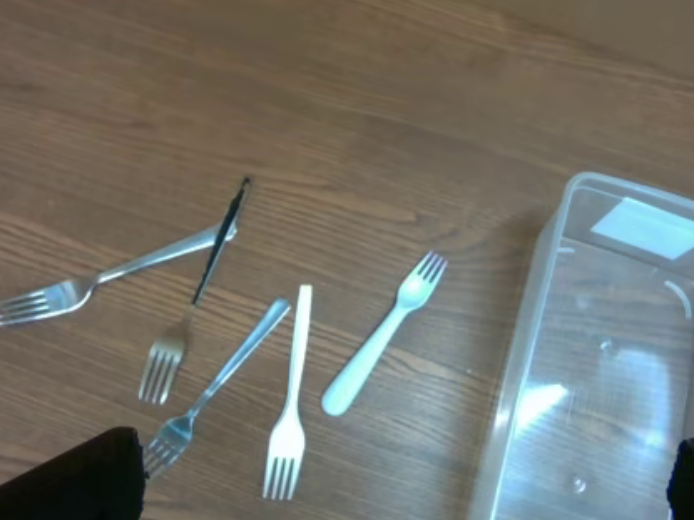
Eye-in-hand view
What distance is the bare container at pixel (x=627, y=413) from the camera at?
43.4 cm
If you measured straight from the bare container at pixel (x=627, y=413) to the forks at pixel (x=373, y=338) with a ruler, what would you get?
22.5 cm
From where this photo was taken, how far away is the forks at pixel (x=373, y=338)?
45.2 cm
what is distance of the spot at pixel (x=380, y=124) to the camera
52.0 cm
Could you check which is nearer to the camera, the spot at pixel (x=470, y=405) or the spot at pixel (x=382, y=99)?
The spot at pixel (x=470, y=405)
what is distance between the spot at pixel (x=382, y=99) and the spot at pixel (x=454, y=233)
15.2 cm
